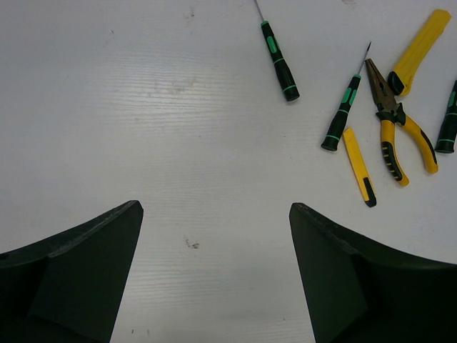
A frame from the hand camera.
Is a left pan the correct fix for the pliers at [390, 114] being off-centre?
Answer: no
Counting items across the picture from one side, which side, left or right, should you count from for the pliers at [390, 114] to be counted after the screwdriver at [289, 88]?
Answer: left
From the camera's viewpoint, should the screwdriver at [289, 88] be moved left or right to close the sideways gap to the small yellow knife at [400, 78]?
Answer: right
